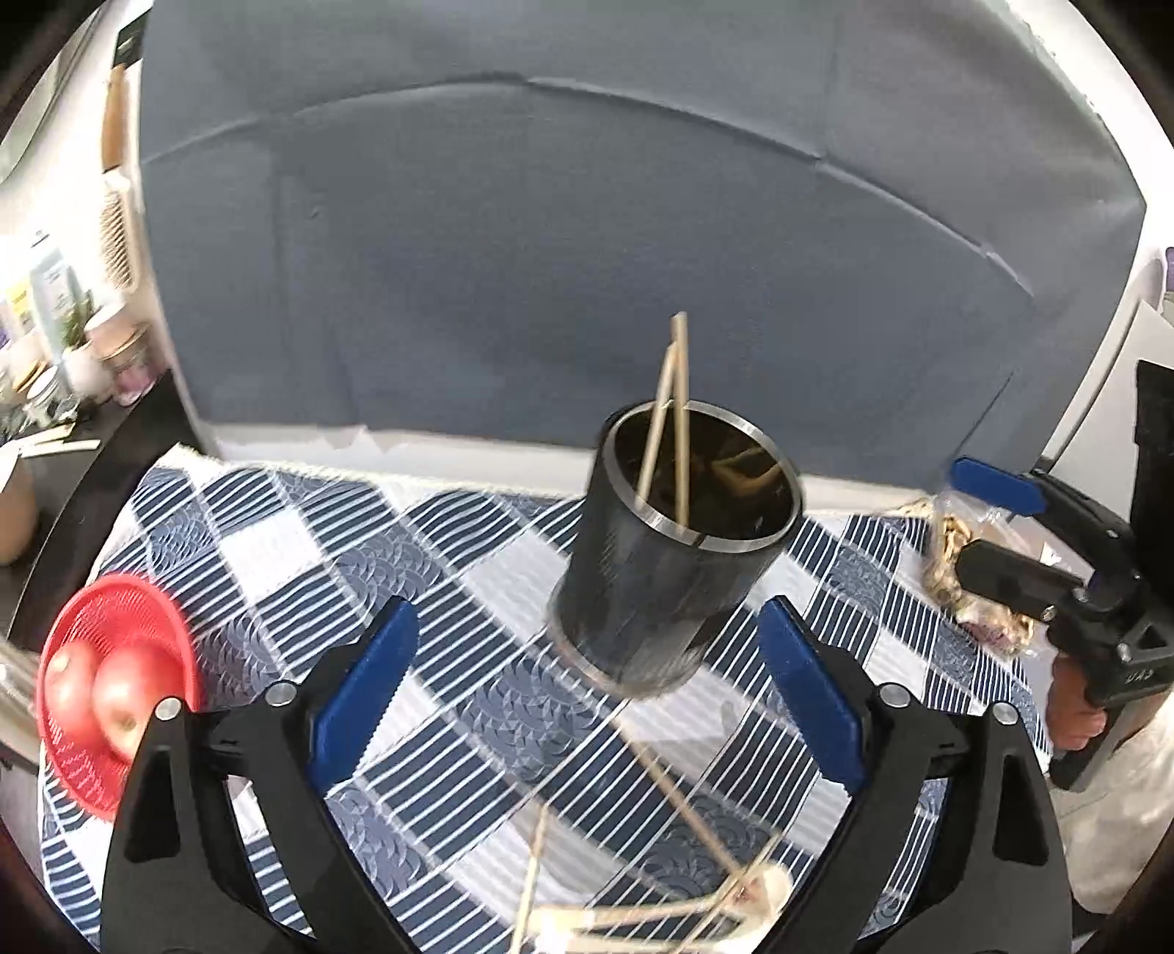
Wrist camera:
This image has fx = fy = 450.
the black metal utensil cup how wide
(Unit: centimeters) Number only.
9
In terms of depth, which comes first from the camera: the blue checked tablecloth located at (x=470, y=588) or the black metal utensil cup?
black metal utensil cup
